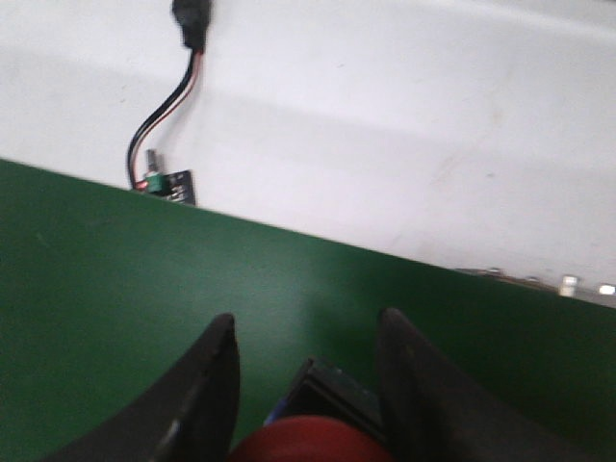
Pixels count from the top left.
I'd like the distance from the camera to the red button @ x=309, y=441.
82 millimeters

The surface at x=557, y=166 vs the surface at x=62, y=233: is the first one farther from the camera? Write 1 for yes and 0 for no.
1

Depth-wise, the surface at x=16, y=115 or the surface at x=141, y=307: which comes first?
The surface at x=141, y=307

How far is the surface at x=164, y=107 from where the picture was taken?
282 millimeters

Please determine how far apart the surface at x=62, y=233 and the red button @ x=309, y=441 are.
182 millimeters

